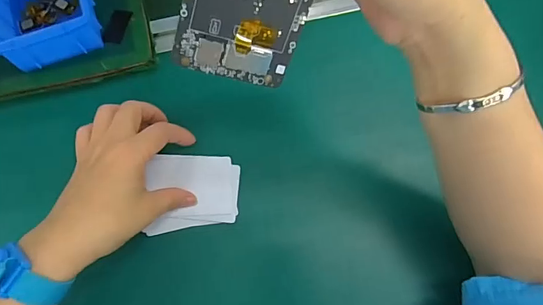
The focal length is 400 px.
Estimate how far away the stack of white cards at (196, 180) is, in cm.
38.0
